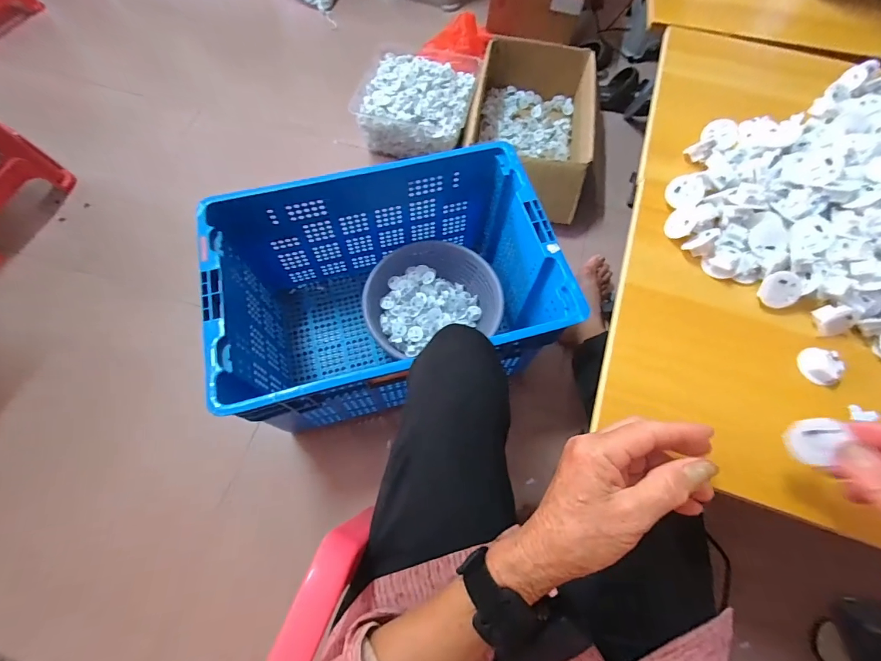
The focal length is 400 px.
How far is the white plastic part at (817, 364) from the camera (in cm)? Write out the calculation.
Edges: (796, 365), (845, 365)
True span ≈ 4.2 cm
Span in the image = 845 − 796 = 49 px
Depth = focal length × true span ÷ span in the image = 400 × 4.2 ÷ 49 = 34.3 cm
